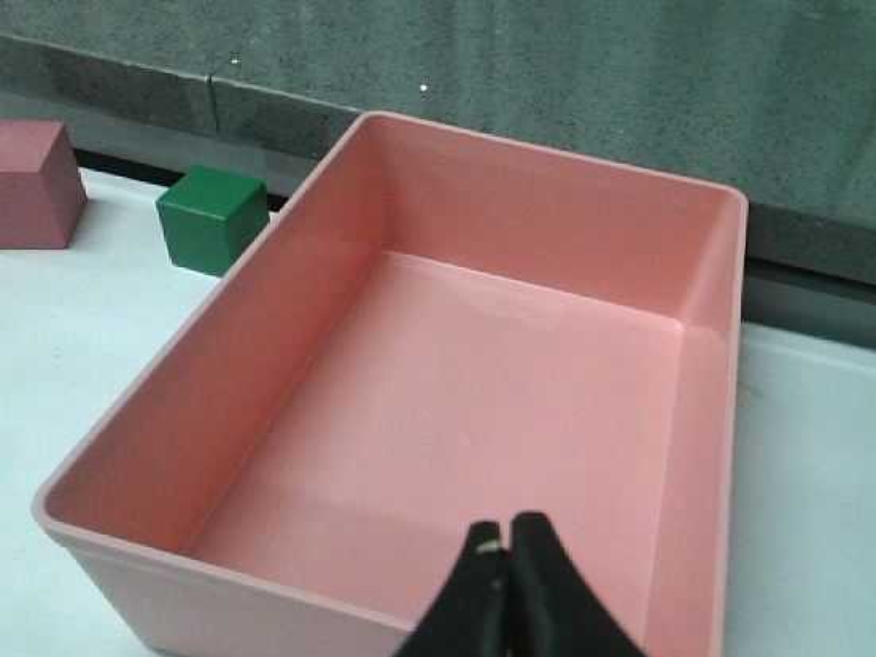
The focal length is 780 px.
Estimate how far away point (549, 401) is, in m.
0.467
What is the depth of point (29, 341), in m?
0.467
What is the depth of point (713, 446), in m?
0.348
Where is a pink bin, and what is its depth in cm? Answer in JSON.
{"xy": [479, 326], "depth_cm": 50.8}
